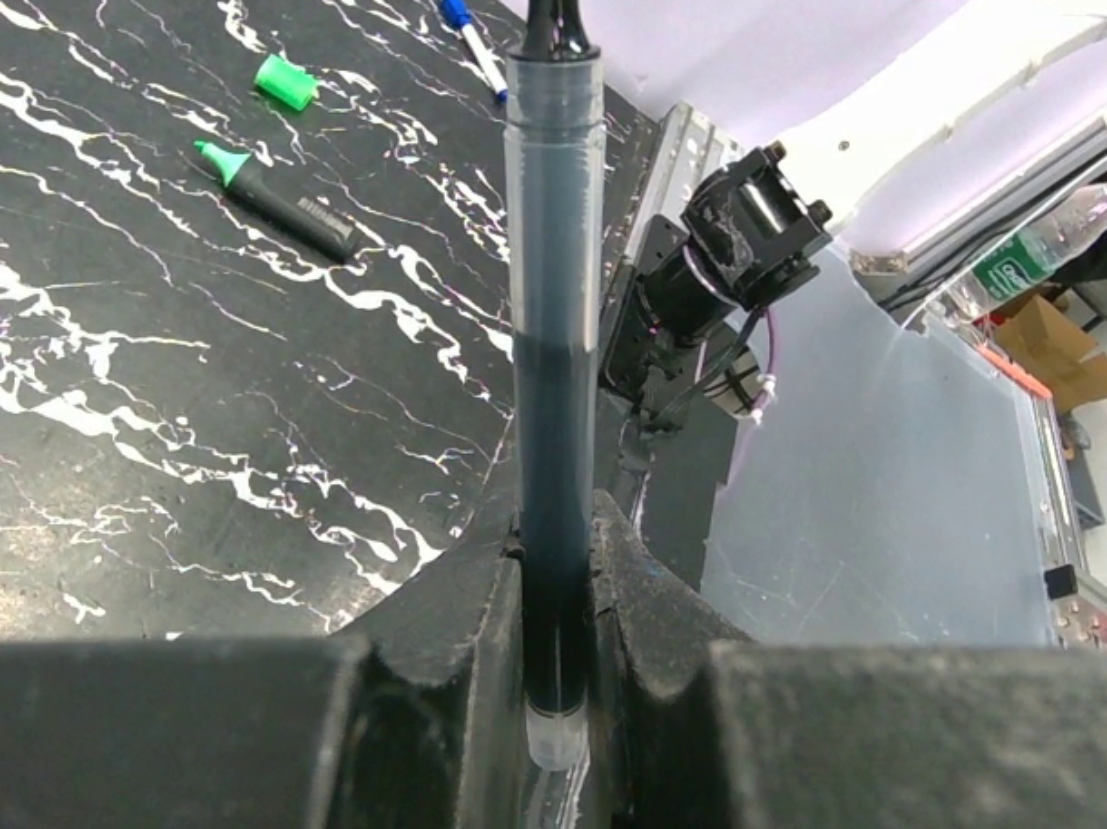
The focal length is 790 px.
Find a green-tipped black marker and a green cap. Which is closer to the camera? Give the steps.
Green-tipped black marker: pixel (289, 207), depth ≈ 43.5 cm
Green cap: pixel (284, 80), depth ≈ 48.1 cm
Compare the depths: 43.5 < 48.1
Closer: green-tipped black marker
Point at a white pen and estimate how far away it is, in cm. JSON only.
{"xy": [454, 11], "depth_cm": 62.7}
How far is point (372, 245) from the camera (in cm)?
47.2
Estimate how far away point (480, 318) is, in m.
0.493
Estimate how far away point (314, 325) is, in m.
0.422
